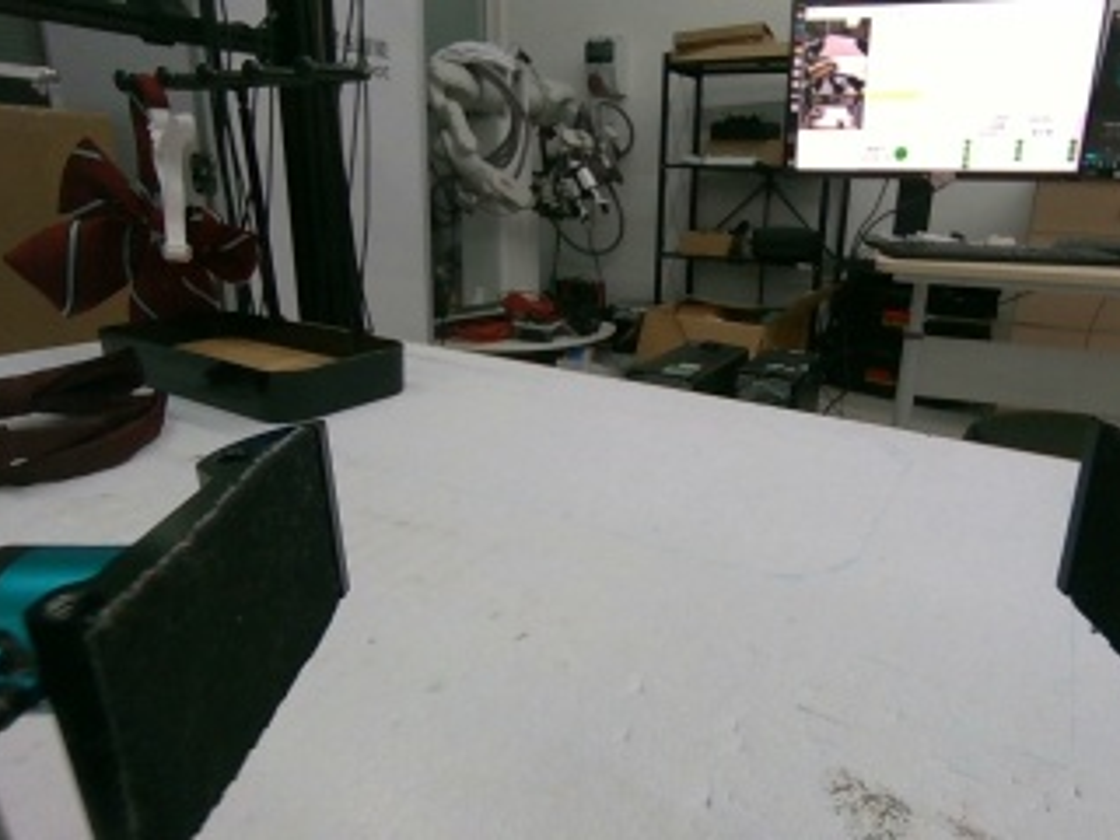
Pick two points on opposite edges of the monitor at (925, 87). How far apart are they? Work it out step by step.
Physical size ≈ 58.1 cm
Opposite edges: (792, 87), (1090, 87)
Size in pixels = 1090 − 792 = 298 px
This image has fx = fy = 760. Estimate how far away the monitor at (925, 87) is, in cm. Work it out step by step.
Distance = focal length × physical size / size in pixels = 760 × 58.1 / 298 = 148.2 cm
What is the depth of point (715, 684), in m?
0.212
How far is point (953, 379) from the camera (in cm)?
177.9
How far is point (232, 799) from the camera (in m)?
0.169
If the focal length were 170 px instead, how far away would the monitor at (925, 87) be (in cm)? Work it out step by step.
Distance = focal length × physical size / size in pixels = 170 × 58.1 / 298 = 33.1 cm
